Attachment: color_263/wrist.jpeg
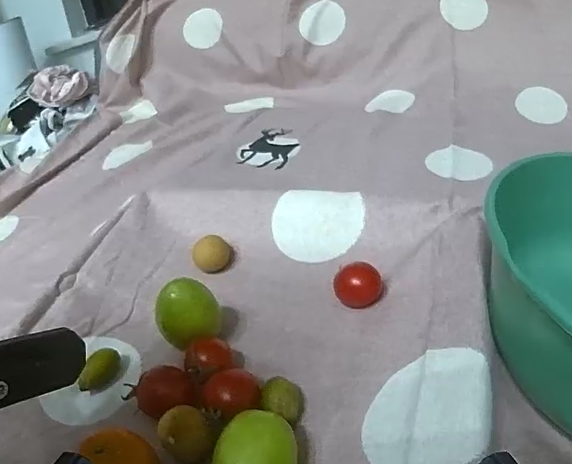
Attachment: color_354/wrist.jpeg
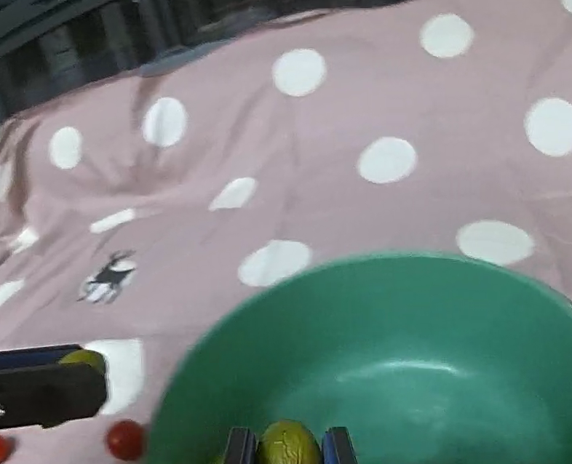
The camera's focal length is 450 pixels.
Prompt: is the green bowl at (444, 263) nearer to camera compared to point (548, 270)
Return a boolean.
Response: True

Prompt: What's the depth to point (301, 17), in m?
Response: 0.592 metres

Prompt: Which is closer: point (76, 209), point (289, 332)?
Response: Point (289, 332)

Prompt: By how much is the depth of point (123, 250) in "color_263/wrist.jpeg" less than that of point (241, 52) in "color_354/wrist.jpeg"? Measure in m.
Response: 0.272 metres

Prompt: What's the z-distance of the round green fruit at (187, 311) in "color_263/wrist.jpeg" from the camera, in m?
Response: 0.236 metres

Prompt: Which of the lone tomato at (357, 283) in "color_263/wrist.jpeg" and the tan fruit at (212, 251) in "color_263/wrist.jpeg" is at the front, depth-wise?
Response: The lone tomato

